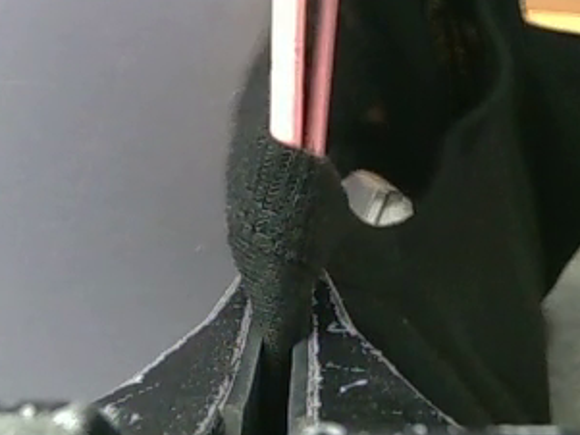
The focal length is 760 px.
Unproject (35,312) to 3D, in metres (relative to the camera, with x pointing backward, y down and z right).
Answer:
(-0.427, 0.053, -0.141)

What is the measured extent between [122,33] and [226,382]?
0.383m

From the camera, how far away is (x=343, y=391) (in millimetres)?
84

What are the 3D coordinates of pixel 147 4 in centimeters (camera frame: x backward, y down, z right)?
(-44.9, -12.7, -8.5)

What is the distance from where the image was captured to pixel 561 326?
0.562 m

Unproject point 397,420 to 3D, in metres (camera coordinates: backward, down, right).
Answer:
(-0.076, 0.020, 0.011)

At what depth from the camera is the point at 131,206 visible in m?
0.472

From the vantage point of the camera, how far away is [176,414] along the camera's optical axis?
0.251 feet

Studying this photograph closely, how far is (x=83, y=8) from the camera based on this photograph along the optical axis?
1.349ft

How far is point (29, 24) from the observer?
38.6 cm

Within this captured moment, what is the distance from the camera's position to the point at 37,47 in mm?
392

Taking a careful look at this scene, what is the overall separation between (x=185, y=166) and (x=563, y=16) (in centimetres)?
40.4

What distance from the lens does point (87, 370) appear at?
0.469 m

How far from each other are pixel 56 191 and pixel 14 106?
0.180ft

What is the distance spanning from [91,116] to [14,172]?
0.057m

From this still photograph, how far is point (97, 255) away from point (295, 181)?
372 mm

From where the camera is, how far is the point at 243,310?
4.46 inches
